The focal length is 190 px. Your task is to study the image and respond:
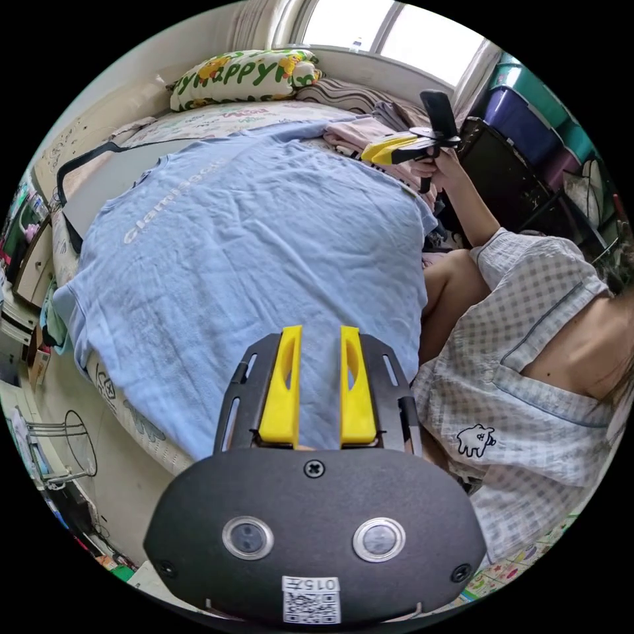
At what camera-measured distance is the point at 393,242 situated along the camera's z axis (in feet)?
0.833

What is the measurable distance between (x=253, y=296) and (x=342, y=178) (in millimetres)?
283

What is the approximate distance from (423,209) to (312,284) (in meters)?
0.336

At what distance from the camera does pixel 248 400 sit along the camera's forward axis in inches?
2.81

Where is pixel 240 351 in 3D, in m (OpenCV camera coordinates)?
(-0.077, 0.028, 0.170)

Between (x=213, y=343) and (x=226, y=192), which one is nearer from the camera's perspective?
(x=213, y=343)

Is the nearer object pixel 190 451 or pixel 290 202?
pixel 190 451

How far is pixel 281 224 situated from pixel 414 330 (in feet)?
0.738

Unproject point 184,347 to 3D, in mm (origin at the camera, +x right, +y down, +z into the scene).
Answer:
(-140, 25, 162)

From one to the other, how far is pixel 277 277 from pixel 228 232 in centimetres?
9.9

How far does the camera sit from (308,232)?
228 mm

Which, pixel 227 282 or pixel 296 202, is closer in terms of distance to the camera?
pixel 227 282

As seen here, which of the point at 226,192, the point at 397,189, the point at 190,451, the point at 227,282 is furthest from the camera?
the point at 397,189

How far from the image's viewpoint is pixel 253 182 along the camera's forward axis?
0.813 ft

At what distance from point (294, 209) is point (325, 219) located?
1.89 inches

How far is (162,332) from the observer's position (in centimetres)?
16.1

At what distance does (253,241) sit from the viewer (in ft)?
0.691

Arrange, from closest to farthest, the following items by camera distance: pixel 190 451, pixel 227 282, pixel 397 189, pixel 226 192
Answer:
pixel 190 451 < pixel 227 282 < pixel 226 192 < pixel 397 189

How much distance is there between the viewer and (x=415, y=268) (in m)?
0.253

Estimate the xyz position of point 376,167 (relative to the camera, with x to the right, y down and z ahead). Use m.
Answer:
(0.152, -0.409, 0.373)

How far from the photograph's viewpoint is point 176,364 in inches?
6.13

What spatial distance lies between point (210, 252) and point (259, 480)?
0.775 feet

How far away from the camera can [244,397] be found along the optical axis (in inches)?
2.85
